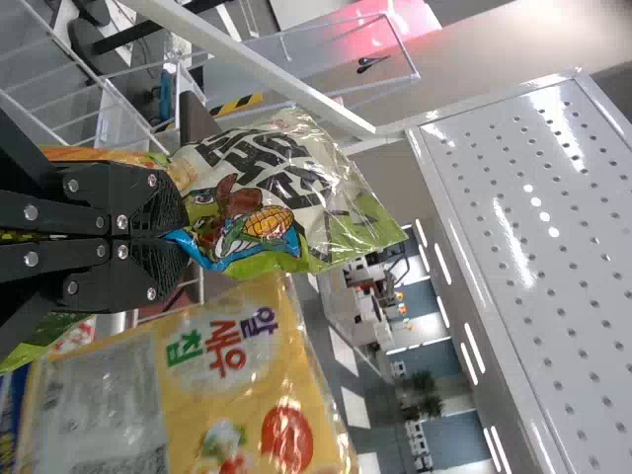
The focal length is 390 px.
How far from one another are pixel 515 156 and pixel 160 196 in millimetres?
327

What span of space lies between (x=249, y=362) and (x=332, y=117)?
0.794ft

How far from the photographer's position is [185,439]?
26.3cm

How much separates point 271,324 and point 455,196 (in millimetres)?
202

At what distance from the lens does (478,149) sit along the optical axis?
1.241 feet

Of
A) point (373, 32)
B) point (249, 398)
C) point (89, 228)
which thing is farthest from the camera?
point (373, 32)

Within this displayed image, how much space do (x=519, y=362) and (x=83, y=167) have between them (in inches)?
11.48

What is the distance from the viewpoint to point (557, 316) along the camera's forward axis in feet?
0.94

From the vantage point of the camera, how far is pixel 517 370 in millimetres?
276

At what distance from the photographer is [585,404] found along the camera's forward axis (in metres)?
0.26

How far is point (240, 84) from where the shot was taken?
7.675ft

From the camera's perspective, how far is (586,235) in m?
0.31

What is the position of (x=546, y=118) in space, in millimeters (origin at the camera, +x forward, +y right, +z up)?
(374, 219, 114)

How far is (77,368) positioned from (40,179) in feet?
0.87

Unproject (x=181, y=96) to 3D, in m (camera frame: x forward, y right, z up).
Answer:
(1.288, -0.462, 0.462)

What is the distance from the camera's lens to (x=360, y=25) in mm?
2013

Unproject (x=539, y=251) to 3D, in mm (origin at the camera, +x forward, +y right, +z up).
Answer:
(311, 176, -13)

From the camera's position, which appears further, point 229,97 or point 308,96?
point 229,97

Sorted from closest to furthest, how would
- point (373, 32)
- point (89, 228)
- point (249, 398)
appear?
point (89, 228), point (249, 398), point (373, 32)

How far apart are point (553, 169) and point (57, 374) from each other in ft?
1.47

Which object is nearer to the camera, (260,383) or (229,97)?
(260,383)

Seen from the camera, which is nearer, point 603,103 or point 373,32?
point 603,103

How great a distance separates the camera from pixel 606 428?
9.73 inches
